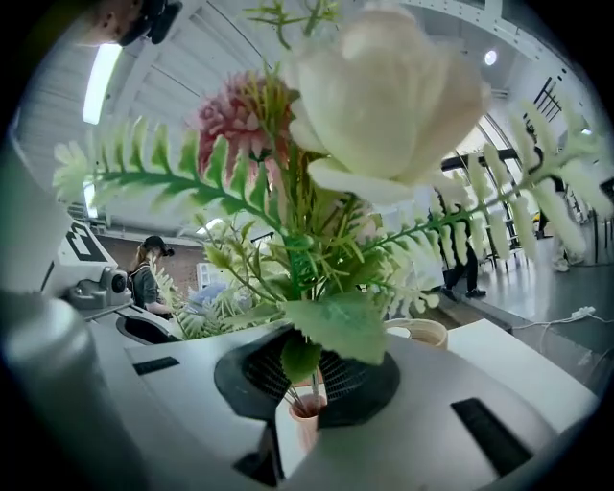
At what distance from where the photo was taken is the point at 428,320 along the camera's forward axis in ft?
0.900
